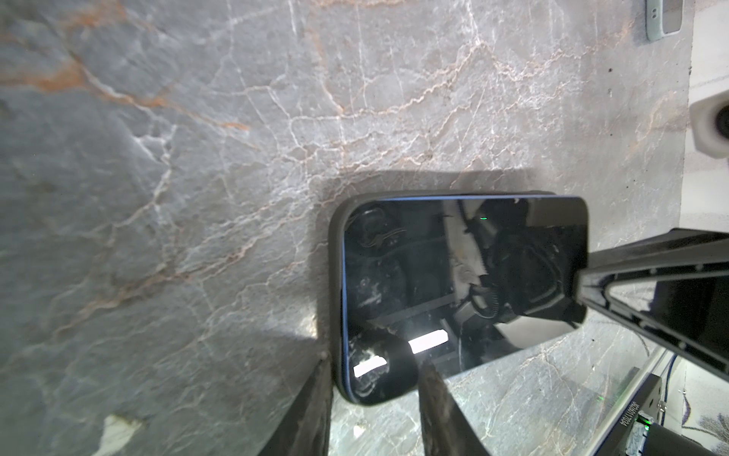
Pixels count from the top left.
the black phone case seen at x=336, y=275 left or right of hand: left
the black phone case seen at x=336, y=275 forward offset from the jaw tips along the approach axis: 1.1 centimeters
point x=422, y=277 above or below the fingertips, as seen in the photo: above
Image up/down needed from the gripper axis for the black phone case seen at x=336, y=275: up
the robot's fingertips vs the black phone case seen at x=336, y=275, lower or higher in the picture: lower
